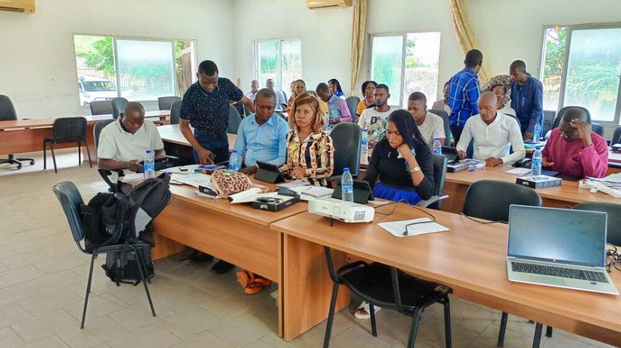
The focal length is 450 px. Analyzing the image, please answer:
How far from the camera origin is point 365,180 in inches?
130

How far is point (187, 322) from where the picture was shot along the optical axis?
2.80m

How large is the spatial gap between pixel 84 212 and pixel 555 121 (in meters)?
5.82

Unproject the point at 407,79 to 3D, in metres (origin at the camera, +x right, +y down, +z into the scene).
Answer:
(1.95, -1.91, 9.12)

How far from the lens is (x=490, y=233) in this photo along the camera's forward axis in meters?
2.23

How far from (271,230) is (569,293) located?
159 centimetres

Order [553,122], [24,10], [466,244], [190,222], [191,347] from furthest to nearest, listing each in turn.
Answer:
[24,10]
[553,122]
[190,222]
[191,347]
[466,244]

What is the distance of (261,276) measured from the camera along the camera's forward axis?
10.0ft

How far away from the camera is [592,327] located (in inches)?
82.0

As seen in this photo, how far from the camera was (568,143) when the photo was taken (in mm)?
3611

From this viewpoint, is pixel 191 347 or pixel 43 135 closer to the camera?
pixel 191 347

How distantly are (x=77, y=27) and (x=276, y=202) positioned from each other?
853 centimetres

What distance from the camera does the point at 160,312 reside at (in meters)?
2.92

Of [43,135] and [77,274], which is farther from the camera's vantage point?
[43,135]

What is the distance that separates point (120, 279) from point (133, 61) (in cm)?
805

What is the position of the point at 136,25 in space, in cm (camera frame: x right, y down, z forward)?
(-386, -331, 1006)

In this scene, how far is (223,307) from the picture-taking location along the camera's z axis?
299cm

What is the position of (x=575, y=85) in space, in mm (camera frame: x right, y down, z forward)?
(4241, -1417, 7246)

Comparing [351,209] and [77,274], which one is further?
[77,274]

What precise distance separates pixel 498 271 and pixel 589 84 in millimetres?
6693

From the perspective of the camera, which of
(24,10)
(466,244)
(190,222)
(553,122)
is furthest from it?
(24,10)

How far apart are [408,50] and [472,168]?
5.72m

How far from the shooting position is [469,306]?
2.99 metres
